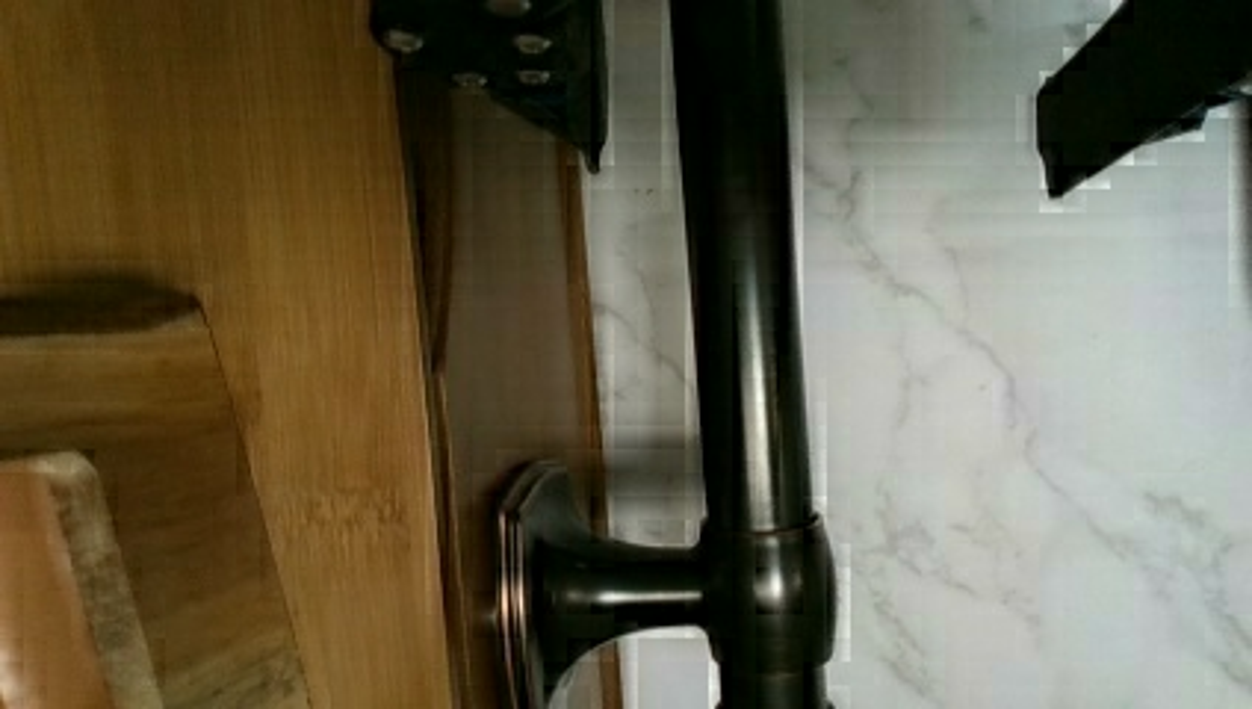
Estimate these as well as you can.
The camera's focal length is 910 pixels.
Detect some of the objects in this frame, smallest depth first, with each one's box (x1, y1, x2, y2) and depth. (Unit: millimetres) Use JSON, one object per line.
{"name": "wooden cutting board", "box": [0, 284, 307, 709], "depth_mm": 124}
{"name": "dark bronze metal handle", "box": [499, 0, 836, 709], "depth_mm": 178}

